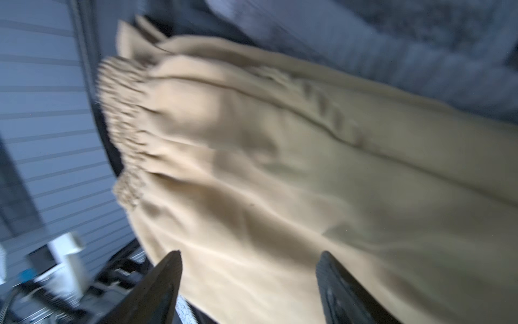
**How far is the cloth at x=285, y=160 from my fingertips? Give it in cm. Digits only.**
5.3

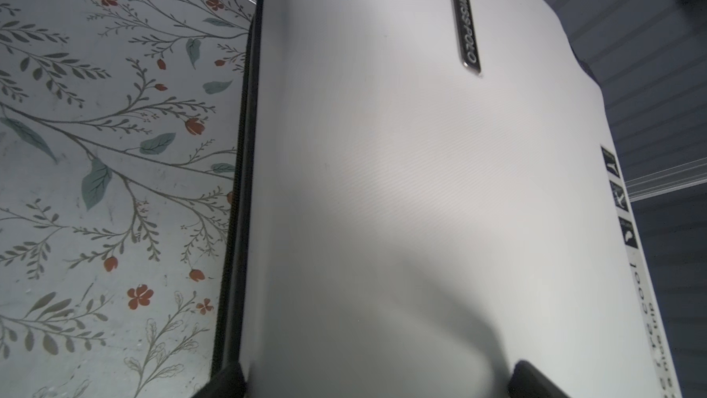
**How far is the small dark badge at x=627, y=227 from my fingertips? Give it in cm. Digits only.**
21.5

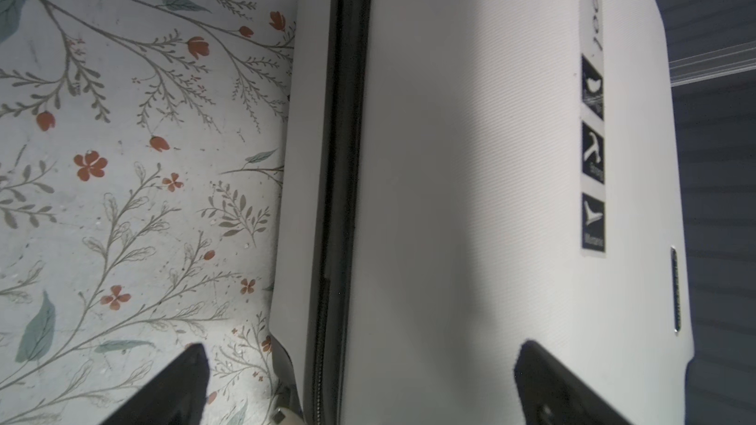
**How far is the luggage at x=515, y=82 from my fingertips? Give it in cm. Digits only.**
10.0

